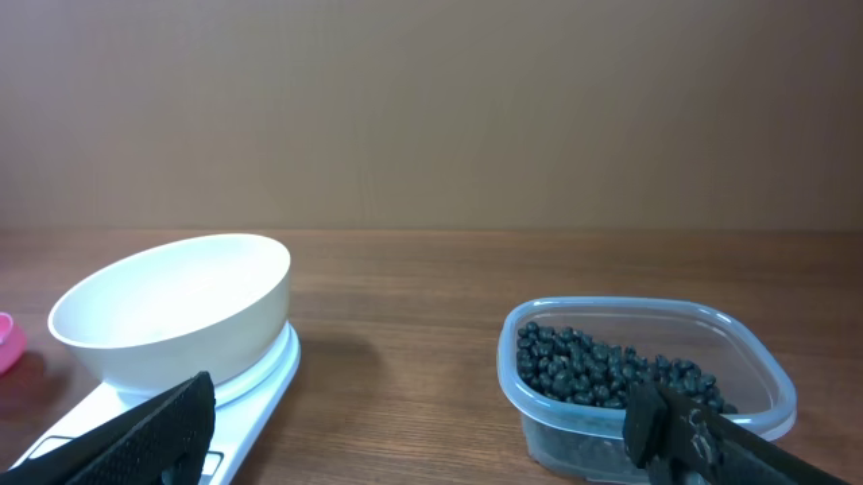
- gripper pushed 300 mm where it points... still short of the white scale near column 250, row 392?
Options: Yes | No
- No
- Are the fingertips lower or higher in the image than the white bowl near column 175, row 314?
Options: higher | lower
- lower
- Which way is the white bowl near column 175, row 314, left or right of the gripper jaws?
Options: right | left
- left
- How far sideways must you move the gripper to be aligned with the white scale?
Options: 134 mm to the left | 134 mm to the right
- 134 mm to the left
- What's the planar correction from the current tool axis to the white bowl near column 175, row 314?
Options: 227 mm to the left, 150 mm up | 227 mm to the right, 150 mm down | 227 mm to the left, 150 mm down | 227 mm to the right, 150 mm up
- 227 mm to the left, 150 mm down
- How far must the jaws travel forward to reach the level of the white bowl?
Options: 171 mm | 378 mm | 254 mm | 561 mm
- 254 mm
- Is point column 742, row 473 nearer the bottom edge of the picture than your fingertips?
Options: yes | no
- yes
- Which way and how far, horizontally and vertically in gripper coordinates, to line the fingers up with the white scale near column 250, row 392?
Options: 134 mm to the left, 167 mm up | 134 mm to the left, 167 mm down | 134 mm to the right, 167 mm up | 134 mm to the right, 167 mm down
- 134 mm to the left, 167 mm down
